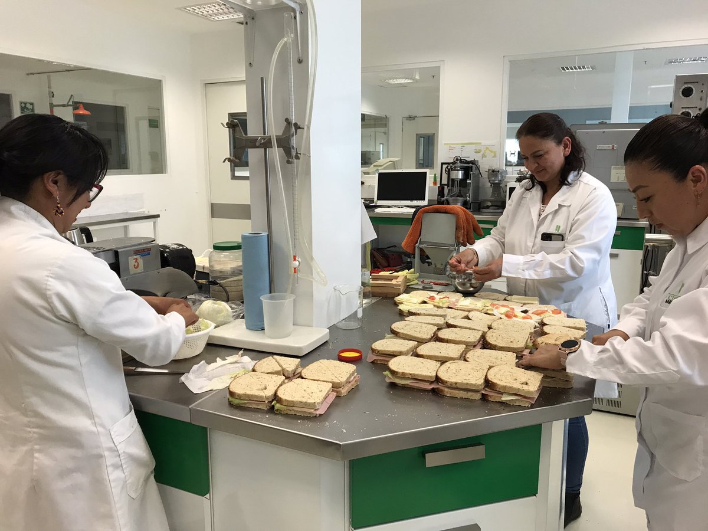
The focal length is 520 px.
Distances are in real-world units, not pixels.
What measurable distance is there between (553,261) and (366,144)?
5716mm

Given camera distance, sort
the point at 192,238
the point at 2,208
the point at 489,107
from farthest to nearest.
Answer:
the point at 192,238 → the point at 489,107 → the point at 2,208

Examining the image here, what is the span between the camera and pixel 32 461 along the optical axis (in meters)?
1.11

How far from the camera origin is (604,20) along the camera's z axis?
170 inches

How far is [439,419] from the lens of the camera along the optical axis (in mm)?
1176

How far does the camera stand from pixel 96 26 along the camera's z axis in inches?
189

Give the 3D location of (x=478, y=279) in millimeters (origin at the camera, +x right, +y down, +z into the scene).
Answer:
(533, 62, 2211)

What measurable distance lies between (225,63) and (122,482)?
550cm

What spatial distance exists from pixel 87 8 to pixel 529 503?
5.31 m

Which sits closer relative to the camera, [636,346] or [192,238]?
[636,346]

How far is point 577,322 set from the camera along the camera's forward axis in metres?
1.75

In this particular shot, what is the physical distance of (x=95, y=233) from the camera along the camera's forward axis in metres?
4.71

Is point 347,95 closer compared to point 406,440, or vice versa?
point 406,440

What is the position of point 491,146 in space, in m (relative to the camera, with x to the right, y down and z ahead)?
(1.30, -1.12, 4.86)

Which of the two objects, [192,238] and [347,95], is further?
[192,238]

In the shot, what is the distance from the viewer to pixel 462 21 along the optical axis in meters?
4.81

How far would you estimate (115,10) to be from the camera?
16.1 ft

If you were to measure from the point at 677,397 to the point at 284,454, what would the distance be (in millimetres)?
925

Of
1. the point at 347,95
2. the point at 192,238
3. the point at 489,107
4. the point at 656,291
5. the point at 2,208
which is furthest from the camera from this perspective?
the point at 192,238

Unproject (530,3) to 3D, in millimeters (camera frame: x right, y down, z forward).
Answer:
(1536, -2280, 4496)

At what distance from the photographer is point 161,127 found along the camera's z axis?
563 centimetres

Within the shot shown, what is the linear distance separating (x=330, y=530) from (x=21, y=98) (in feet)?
14.8

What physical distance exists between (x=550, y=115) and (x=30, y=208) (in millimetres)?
1905
